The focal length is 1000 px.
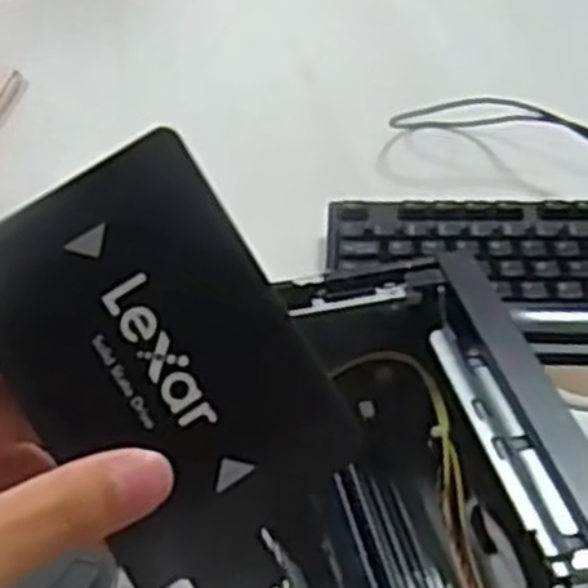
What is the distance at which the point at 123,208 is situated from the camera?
0.252 meters

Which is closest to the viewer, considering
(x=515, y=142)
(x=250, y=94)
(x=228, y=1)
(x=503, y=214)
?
(x=503, y=214)

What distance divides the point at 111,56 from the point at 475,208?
0.403 m

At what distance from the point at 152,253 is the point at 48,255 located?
2.6cm

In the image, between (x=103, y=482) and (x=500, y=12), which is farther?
(x=500, y=12)

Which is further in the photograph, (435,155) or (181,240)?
(435,155)

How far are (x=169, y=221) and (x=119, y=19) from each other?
2.444 ft

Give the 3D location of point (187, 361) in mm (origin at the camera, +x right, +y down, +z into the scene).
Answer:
(-27, 17, 256)

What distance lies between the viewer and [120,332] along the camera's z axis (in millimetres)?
253

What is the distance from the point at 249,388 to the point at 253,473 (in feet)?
0.070

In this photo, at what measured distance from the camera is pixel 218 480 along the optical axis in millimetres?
258

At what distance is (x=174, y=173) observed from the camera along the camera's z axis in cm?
25.4

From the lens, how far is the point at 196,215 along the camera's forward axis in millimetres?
255

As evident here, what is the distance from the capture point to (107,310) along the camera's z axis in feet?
0.826

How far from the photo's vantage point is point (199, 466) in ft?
0.844

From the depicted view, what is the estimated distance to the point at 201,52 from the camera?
34.89 inches

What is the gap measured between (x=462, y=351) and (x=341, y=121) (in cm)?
36.1

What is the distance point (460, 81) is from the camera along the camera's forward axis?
82.0 centimetres

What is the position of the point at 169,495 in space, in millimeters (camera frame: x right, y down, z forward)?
(-31, 49, 250)

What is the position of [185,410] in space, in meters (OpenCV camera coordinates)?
(-0.028, 0.029, 0.257)

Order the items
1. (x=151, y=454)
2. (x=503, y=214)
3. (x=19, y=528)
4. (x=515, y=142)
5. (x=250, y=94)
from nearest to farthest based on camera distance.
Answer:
1. (x=19, y=528)
2. (x=151, y=454)
3. (x=503, y=214)
4. (x=515, y=142)
5. (x=250, y=94)

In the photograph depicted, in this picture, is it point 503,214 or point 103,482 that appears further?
point 503,214

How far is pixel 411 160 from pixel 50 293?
519 millimetres
